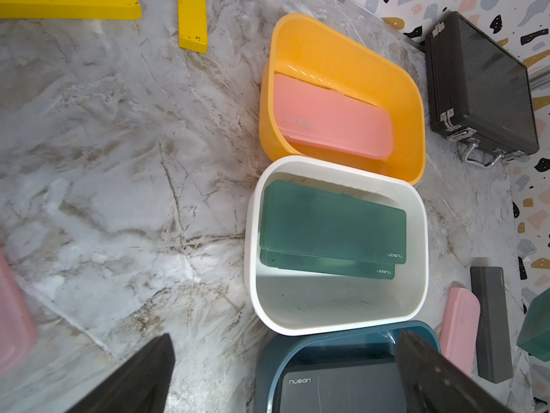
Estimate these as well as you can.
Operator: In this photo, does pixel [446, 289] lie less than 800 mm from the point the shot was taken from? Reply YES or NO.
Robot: YES
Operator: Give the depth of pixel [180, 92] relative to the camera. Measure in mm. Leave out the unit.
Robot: 266
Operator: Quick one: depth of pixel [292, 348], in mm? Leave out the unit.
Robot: 209
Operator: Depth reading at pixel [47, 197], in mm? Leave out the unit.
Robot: 209
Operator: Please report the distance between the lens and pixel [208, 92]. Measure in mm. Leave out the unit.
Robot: 278
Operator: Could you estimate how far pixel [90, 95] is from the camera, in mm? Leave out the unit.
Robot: 232
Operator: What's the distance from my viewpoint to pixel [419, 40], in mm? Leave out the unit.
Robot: 500
